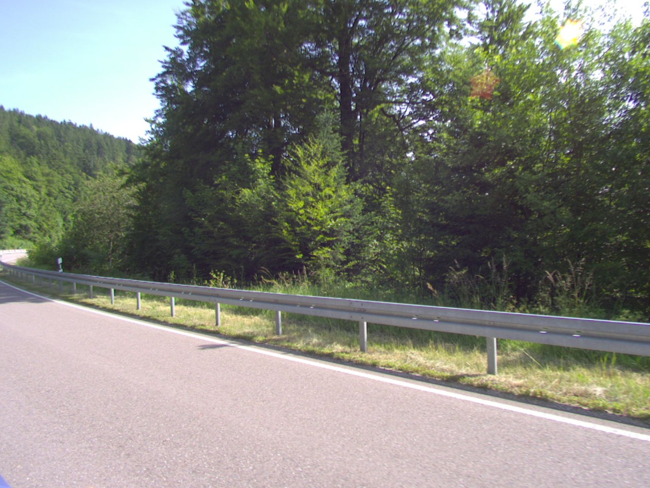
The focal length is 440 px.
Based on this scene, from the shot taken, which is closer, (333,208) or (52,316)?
(52,316)

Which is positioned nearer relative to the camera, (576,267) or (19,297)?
(576,267)

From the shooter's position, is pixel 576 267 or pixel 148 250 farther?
pixel 148 250

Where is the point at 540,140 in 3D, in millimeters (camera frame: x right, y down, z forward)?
(4615, -2143, 9432)

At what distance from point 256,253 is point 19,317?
306 inches

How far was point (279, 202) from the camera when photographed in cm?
1578

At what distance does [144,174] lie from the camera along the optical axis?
44.8 meters

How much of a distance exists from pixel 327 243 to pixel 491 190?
20.3ft

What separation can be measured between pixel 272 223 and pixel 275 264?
1483mm

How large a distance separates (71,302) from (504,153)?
13.8 meters

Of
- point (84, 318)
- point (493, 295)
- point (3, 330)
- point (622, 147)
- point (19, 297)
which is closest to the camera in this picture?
point (3, 330)

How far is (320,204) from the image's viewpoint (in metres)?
15.0

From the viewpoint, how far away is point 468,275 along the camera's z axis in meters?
12.0

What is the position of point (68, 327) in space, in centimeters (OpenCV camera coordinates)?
(-541, 171, 950)

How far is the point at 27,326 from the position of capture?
31.4 ft

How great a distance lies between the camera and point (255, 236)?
16491 mm

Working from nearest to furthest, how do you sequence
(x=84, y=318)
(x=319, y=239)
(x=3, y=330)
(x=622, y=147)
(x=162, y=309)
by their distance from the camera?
1. (x=3, y=330)
2. (x=622, y=147)
3. (x=84, y=318)
4. (x=162, y=309)
5. (x=319, y=239)

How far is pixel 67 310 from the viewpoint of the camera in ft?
40.6

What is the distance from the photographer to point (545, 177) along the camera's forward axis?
347 inches

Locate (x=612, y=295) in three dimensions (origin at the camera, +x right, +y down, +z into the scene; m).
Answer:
(6.37, 1.11, 9.71)

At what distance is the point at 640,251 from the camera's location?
10780 mm

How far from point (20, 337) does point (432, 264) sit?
34.9 feet

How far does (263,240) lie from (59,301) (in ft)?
22.9
